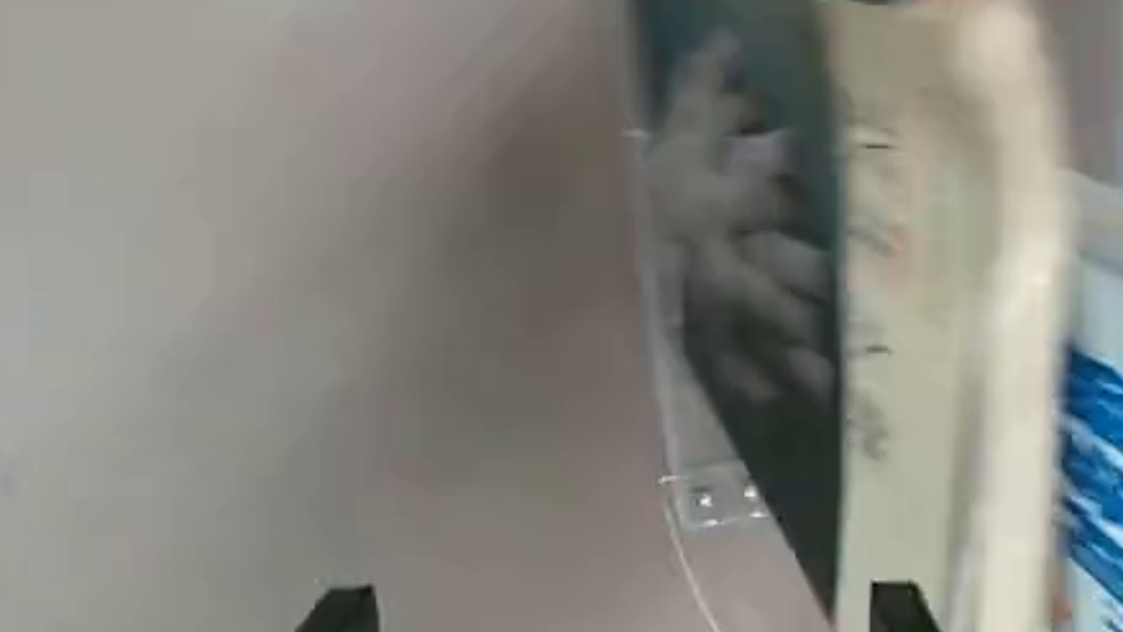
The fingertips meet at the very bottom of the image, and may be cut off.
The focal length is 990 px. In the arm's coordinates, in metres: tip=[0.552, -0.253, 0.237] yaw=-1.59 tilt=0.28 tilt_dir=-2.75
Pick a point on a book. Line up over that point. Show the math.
Book: at (748, 252)
Going straight down, the gripper lands at: (592, 179)
Gap right in the image ≈ 0.042 m
Gap up in the image ≈ 0.004 m
Image right, in the arm's axes = (cos(yaw), sin(yaw)) = (cos(-1.59), sin(-1.59)) = (-0.019, -1.000)
Image up, in the arm's axes = (-sin(yaw), cos(yaw)) = (1.000, -0.019)
Move = gap right × image right + gap up × image up = 0.042 × (-0.019, -1.000) + 0.004 × (1.000, -0.019) = (0.003, -0.042) m
New position = tip + move = (0.552, -0.253) + (0.003, -0.042) = (0.555, -0.295) m
Distance to move = √(0.003² + (-0.042)²) = 0.042 m
Lined up before the move (within 0.02 m)? 0.042 ≥ 0.02, so no
